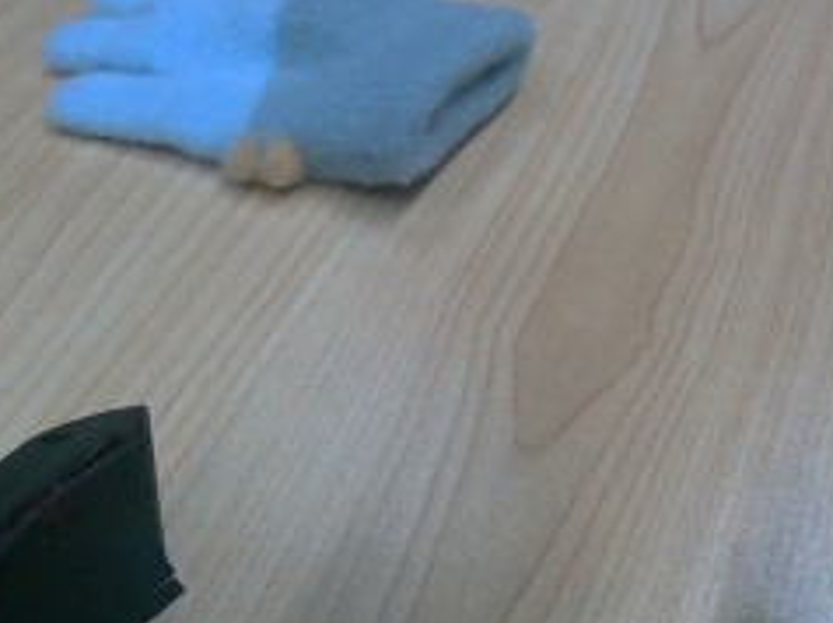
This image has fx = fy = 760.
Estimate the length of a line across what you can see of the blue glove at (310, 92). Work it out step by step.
Actual size: about 11.4 cm
Endpoints: (54, 92), (512, 92)
Apparent size = 512 - 54 = 458 px
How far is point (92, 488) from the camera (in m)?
0.076
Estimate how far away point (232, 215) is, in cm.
16.7
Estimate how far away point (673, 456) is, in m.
0.125
